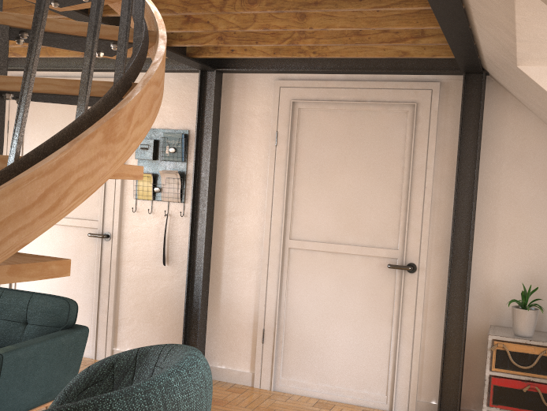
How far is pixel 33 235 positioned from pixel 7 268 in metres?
0.09

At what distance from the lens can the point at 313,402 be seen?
4978 mm

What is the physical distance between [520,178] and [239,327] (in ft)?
7.52

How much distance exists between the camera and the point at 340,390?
503cm

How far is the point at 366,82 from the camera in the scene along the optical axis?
4.94 metres

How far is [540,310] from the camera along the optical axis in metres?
4.60

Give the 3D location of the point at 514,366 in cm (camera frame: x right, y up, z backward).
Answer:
(147, -98, -429)

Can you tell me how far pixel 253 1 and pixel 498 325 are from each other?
8.90ft

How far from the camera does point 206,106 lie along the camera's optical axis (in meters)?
5.29

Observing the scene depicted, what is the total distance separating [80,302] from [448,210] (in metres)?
3.07

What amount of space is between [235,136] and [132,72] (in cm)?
336

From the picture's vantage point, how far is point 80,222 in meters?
5.76

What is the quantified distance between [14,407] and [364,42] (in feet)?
9.21

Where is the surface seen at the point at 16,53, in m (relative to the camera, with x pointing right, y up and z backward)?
(-1.97, 1.17, -5.34)

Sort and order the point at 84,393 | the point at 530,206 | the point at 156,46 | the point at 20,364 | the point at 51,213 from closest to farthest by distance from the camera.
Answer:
the point at 51,213, the point at 156,46, the point at 84,393, the point at 20,364, the point at 530,206

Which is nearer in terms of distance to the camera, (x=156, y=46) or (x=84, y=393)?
(x=156, y=46)

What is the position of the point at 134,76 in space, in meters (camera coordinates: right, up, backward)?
(-0.39, 0.36, -1.96)

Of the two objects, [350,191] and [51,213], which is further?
[350,191]

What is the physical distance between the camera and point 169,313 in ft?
18.1

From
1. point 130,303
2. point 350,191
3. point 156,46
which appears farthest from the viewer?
point 130,303

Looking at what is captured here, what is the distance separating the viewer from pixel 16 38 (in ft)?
7.79

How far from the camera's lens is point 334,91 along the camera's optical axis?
5018 mm

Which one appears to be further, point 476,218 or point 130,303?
point 130,303
